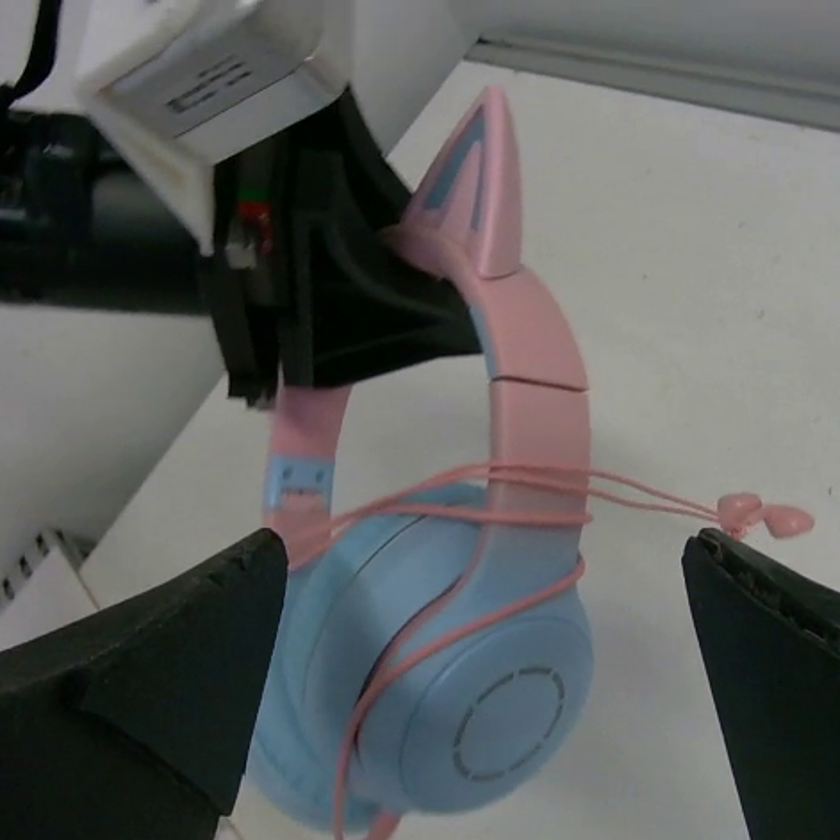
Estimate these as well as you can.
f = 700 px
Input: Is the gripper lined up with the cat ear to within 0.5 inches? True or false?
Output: False.
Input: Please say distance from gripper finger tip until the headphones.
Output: 1.2 inches.
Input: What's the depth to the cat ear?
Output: 7.4 inches.
